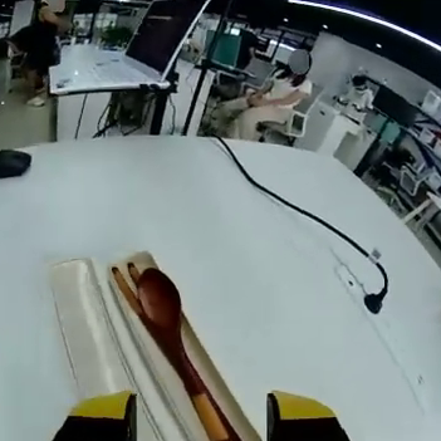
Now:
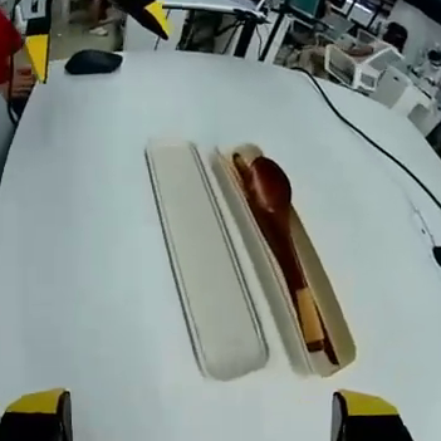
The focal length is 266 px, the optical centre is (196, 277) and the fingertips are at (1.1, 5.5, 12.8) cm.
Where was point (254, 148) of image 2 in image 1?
[146, 257]
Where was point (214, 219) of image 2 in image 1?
[109, 340]
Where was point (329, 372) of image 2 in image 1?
out of view
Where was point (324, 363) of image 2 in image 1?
out of view
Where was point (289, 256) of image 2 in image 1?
[183, 367]
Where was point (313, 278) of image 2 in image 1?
[211, 382]
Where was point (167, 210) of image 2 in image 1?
[66, 335]
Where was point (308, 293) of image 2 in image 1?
[206, 397]
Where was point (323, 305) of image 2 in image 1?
[225, 405]
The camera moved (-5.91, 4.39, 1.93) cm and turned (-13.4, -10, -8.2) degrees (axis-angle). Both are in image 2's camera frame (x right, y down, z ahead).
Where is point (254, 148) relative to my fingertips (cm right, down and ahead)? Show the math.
Same point in image 1: (146, 257)
Lens distortion: too large to triangulate
Depth ≈ 26.0 cm
Right of the camera ≈ 6.3 cm
Down from the camera ≈ -13.9 cm
Offset = (right, down, depth) − fingertips = (6.3, -13.9, 26.0) − (1.1, 5.5, 12.8) = (5.2, -19.4, 13.2) cm
Between the fingers? no
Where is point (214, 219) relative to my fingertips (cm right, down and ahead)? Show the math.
Same point in image 1: (109, 340)
Lens distortion: too large to triangulate
Depth ≈ 24.0 cm
Right of the camera = (x − centre x) × depth ÷ focal length = (214 − 196) × 24.0 ÷ 266 = 1.6 cm
Down from the camera = (y − centre y) × depth ÷ focal length = (219 − 277) × 24.0 ÷ 266 = -5.2 cm
Offset = (right, down, depth) − fingertips = (1.6, -5.2, 24.0) − (1.1, 5.5, 12.8) = (0.5, -10.7, 11.2) cm
Between the fingers? no
